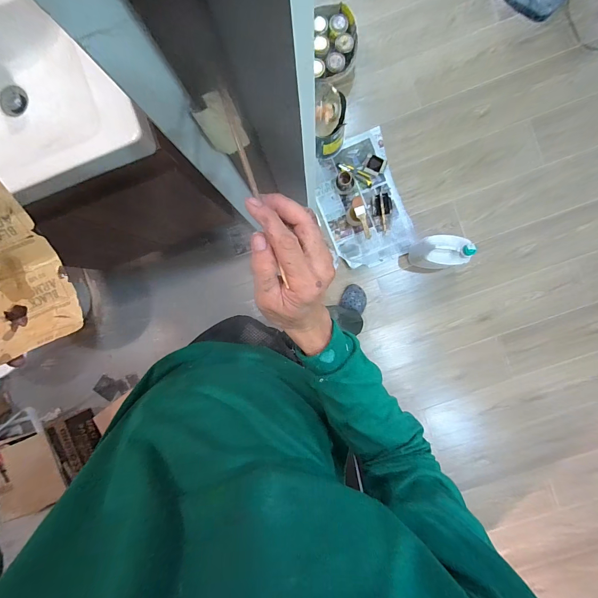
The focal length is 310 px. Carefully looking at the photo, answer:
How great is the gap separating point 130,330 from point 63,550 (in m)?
1.365

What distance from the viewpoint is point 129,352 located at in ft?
4.734

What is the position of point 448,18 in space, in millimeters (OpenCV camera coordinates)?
(602, -1124, 1280)

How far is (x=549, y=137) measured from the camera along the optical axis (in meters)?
1.229

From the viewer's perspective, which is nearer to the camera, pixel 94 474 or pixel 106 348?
pixel 94 474

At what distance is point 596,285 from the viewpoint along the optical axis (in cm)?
124.9

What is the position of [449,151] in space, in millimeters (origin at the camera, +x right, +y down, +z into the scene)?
(615, -601, 1289)

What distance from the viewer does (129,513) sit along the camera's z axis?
0.785 feet

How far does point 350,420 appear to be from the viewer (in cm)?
36.0

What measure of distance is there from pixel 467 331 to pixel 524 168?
27.19 inches

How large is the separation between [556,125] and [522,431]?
1.268m

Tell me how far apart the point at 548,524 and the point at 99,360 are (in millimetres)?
2240

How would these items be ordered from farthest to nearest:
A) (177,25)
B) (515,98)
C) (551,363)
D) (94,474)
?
(551,363)
(515,98)
(94,474)
(177,25)

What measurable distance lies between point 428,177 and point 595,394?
1.168m

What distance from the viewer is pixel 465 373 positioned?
4.372 feet

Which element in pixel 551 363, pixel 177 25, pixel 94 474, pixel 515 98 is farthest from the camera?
pixel 551 363

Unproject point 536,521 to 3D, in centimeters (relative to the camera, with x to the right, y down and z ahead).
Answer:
(112.2, 105.3, 143.9)

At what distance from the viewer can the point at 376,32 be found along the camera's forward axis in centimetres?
131.0

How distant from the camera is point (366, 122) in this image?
1371 mm

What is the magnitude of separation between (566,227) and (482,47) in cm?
79.3

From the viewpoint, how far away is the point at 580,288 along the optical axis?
1261 mm

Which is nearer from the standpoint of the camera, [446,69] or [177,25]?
[177,25]

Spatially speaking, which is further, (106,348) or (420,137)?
(106,348)
